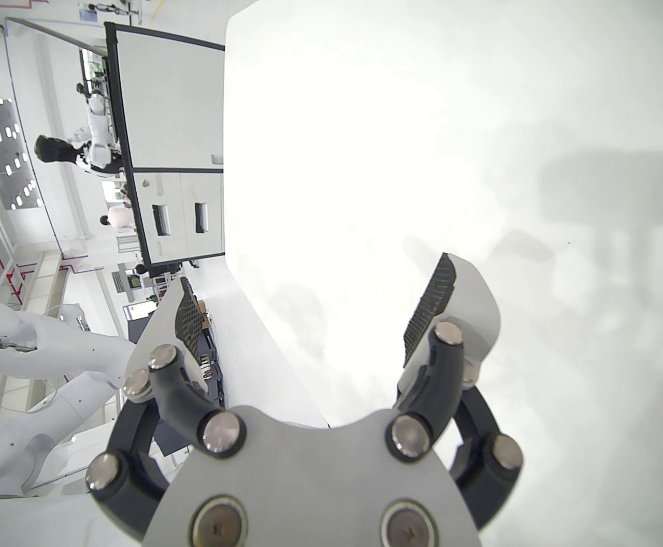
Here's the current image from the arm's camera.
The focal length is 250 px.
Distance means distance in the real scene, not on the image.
Can you measure the point at <563, 419> to the point at <424, 199>? 7.2 inches
Depth of the point at <563, 419> from the viewer? 5.7 inches
Say which is more distant from the camera: the point at <165, 336> or the point at <53, 249>. the point at <53, 249>
